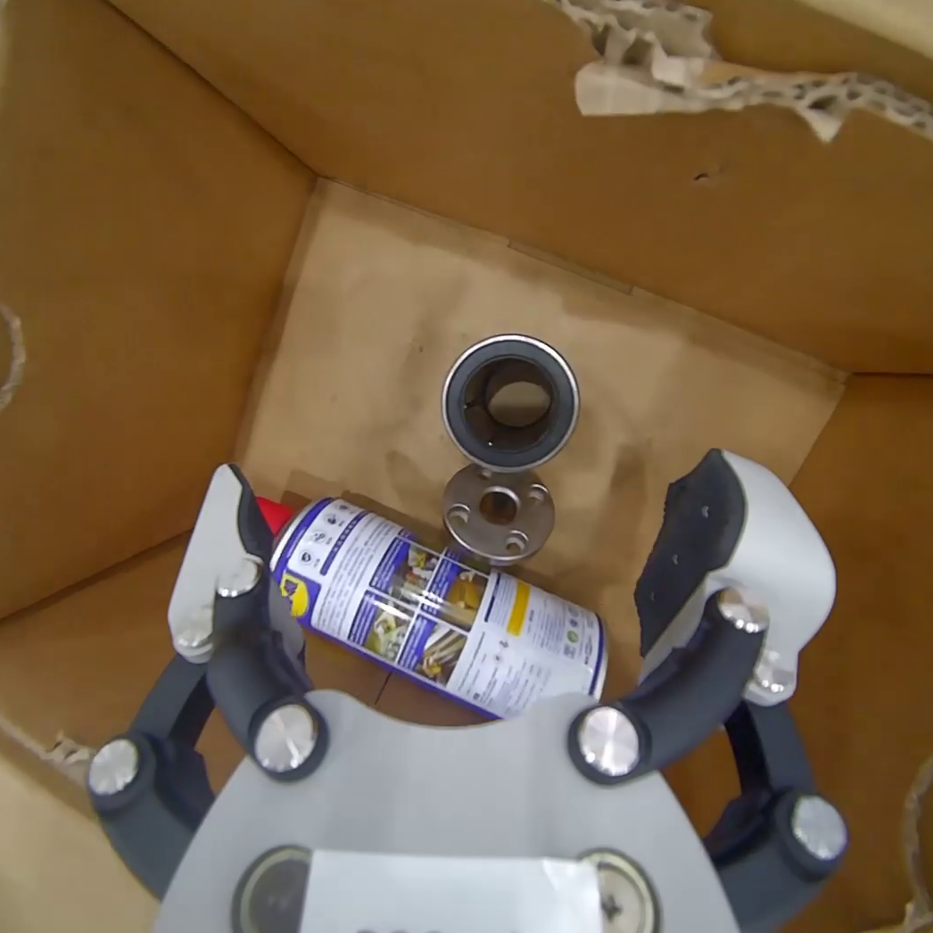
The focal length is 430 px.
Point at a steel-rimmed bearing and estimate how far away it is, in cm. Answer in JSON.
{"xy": [510, 399], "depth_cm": 21.2}
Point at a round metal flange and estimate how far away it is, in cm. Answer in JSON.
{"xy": [499, 519], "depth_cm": 20.8}
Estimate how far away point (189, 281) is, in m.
0.176
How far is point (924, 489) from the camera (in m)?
0.133
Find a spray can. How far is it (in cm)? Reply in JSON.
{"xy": [445, 614], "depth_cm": 18.8}
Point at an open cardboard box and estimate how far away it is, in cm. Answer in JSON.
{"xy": [91, 348], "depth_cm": 14.9}
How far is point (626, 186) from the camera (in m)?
0.115
